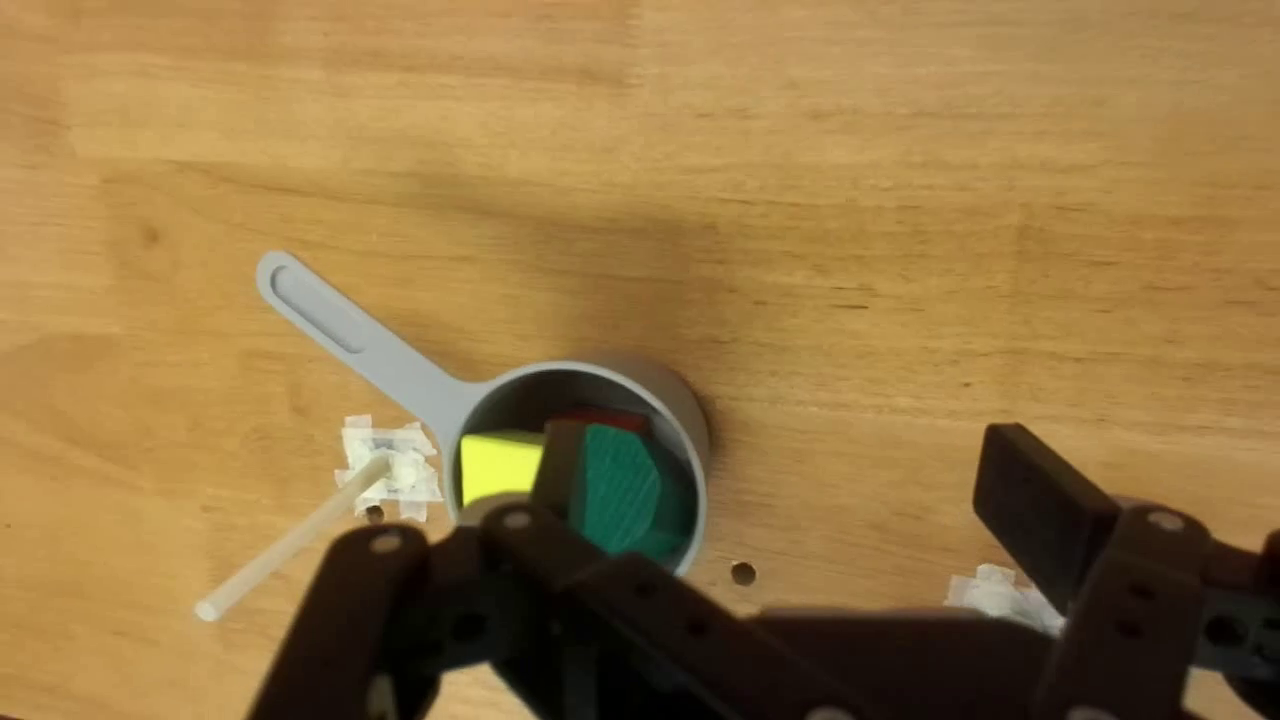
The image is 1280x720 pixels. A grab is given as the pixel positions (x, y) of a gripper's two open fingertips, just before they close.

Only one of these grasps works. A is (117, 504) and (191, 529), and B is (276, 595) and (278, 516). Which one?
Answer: B

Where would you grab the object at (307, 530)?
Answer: [[239, 535], [318, 562]]

